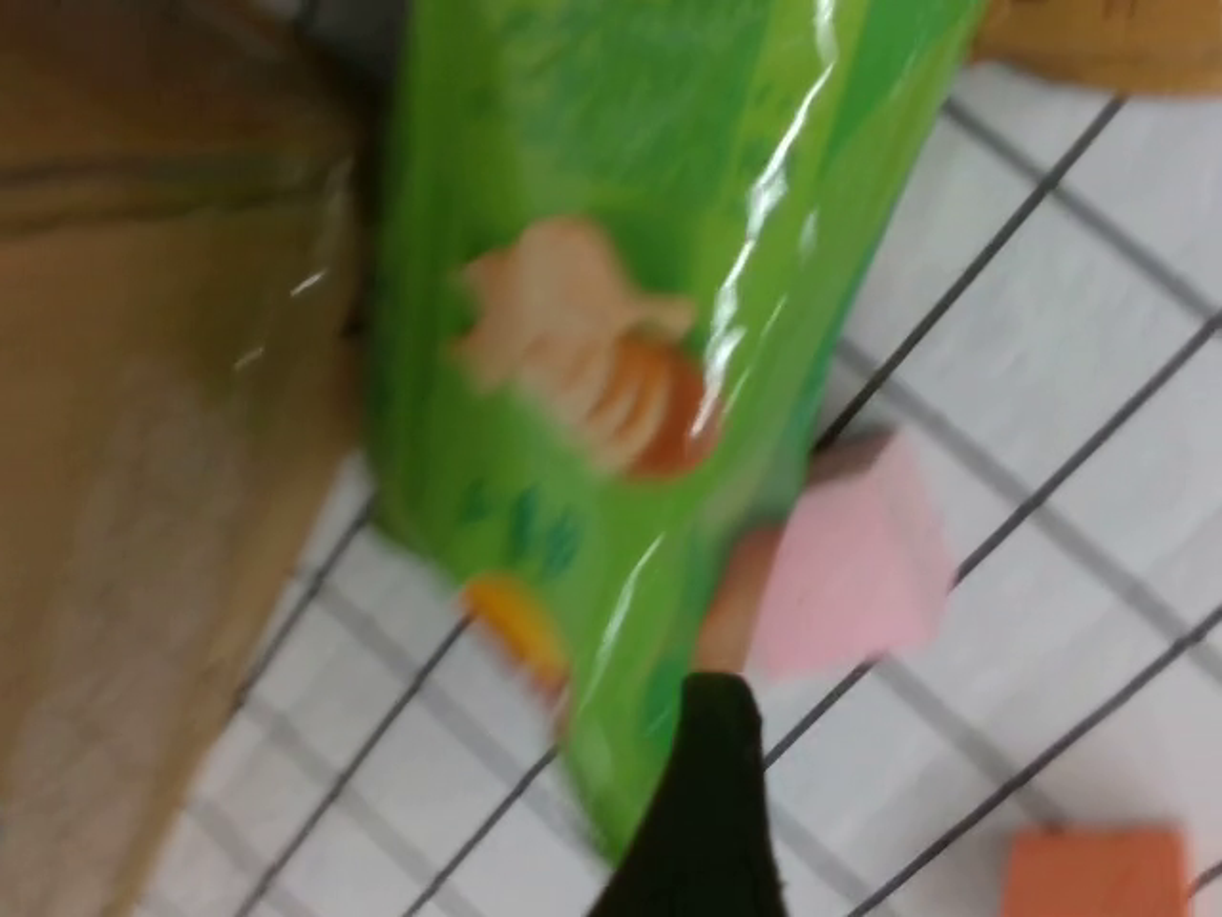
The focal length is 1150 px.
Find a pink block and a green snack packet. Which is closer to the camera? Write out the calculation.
Pink block: at (863, 568), depth ≈ 21.2 cm
Green snack packet: at (642, 191), depth ≈ 16.4 cm
Compare the depths: 16.4 < 21.2
Closer: green snack packet
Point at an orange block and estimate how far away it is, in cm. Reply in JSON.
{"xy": [1066, 874], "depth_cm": 22.9}
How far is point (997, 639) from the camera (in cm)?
24.0
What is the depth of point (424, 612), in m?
0.299
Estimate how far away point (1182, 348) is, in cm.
21.3
